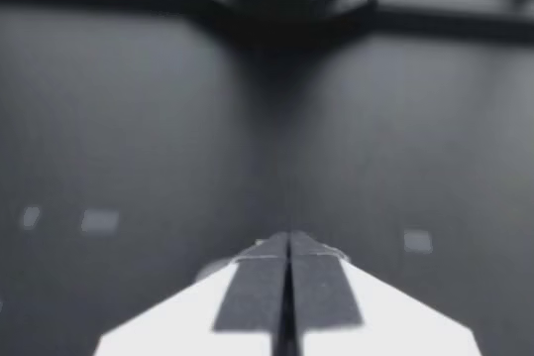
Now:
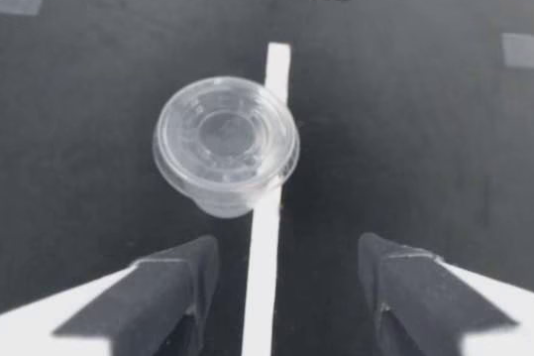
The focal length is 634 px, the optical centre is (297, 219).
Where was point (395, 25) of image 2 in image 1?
[335, 227]
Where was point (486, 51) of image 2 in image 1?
[393, 241]
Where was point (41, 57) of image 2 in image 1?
[116, 253]
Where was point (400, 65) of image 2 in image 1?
[339, 252]
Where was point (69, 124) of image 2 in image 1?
[135, 292]
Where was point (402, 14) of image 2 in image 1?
[340, 221]
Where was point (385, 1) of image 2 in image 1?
[329, 213]
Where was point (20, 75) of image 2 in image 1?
[104, 265]
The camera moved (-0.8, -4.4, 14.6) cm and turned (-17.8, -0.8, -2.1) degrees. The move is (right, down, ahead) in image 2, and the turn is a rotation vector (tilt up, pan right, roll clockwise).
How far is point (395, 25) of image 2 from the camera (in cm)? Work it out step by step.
Match in image 1: (335, 227)
Lens distortion: small
With the camera's turn undone = (335, 227) rotated by (17.8, 0.8, 2.1) degrees = (349, 26)
Shift in x = 349 - 395 = -46 px
Pixels from centre = 349 - 297 = 52 px
Depth = (focal length × move right - pixels from centre × move ahead) / shift = (634 × (-0.8) - 52 × 14.6) / (-46) = (-507.2 - 759.2) / (-46) = -1266.4 / (-46) = 27.5 cm
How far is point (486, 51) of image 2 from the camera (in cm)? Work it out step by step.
Match in image 1: (393, 241)
Lens distortion: small
With the camera's turn undone = (393, 241) rotated by (17.8, 0.8, 2.1) degrees = (409, 43)
Shift in x = 409 - 486 = -77 px
Pixels from centre = 409 - 297 = 112 px
Depth = (focal length × move right - pixels from centre × move ahead) / shift = (634 × (-0.8) - 112 × 14.6) / (-77) = (-507.2 - 1635.2) / (-77) = -2142.4 / (-77) = 27.8 cm
